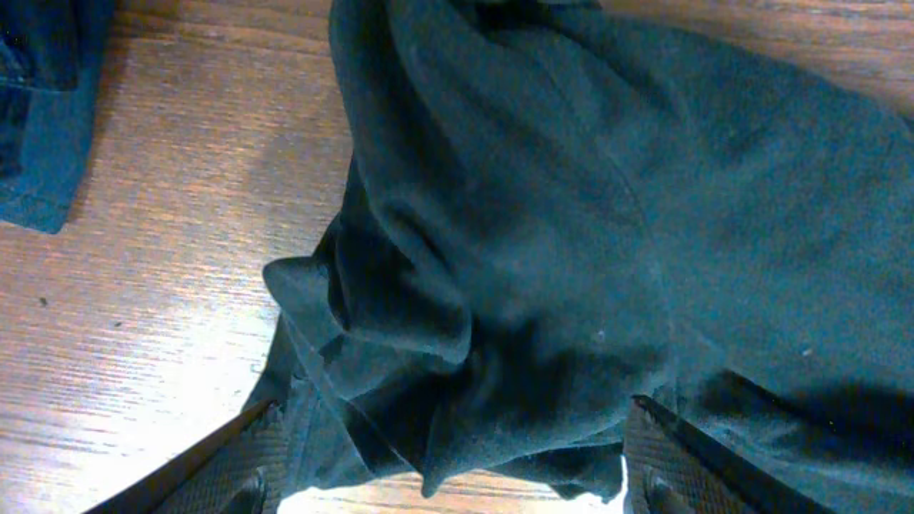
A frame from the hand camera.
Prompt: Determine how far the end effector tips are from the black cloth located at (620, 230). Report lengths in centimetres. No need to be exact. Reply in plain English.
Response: The separation between the fingertips and the black cloth located at (620, 230) measures 8 centimetres.

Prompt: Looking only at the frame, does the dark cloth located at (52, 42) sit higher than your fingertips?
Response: Yes.

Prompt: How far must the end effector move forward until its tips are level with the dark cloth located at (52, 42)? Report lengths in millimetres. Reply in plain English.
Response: Counting only the direction the gripper points, the dark cloth located at (52, 42) is ahead of the jaw tips by 58 millimetres.

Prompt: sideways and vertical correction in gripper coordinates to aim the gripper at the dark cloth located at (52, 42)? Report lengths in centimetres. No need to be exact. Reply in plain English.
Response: In the gripper's own frame, pointing the fingers straight at the dark cloth located at (52, 42) calls for a shift of 10 centimetres to the left and 7 centimetres up.

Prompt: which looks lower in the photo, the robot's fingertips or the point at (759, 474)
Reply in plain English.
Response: In the photo, the point at (759, 474) appears lower than the robot's fingertips.

